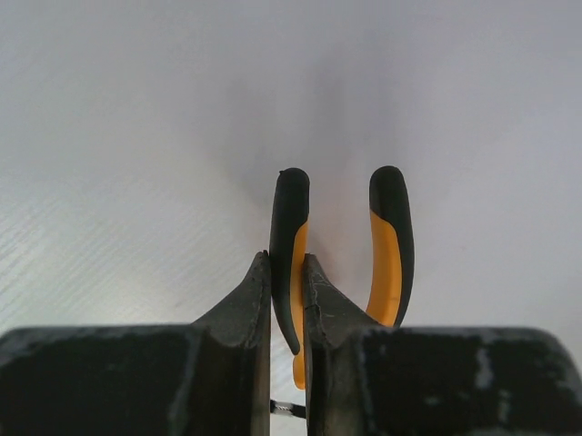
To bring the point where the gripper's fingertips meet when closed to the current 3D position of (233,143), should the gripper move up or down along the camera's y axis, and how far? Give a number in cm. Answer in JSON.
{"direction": "up", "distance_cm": 5.1}

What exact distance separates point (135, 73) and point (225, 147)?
0.143 ft

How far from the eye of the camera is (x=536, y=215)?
215 mm

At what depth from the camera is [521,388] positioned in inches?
1.20

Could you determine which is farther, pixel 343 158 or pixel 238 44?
pixel 343 158

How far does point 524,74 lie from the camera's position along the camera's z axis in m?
0.176

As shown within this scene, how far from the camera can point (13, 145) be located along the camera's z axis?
13.1cm

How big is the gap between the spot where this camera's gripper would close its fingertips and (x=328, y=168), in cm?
4.9

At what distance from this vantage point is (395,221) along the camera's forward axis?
132mm

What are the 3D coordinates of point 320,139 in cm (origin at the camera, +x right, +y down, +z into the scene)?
(1.2, -3.6, 16.1)

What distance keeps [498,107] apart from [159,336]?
0.654 feet

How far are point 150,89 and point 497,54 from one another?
0.160 meters

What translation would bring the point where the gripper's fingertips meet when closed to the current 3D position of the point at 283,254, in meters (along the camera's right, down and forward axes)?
(-0.002, -0.005, -0.019)

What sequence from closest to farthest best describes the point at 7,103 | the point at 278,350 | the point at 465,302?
the point at 7,103
the point at 278,350
the point at 465,302

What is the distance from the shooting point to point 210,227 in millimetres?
163

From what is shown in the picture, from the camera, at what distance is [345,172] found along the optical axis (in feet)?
0.558

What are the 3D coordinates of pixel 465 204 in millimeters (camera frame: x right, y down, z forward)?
(96, -8, 196)

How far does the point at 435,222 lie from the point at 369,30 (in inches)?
4.12

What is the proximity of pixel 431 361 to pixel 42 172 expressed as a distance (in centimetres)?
15.5

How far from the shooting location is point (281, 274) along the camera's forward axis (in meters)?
0.132

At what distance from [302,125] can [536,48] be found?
12.4 cm

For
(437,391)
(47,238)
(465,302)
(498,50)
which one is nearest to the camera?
(437,391)

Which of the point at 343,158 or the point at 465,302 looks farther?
the point at 465,302

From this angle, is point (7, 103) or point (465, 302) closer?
point (7, 103)

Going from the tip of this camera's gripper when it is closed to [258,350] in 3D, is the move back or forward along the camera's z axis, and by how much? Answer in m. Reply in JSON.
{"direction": "back", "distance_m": 0.082}

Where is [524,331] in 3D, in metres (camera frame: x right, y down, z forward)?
(0.022, 0.011, 0.034)

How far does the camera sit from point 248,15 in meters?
0.135
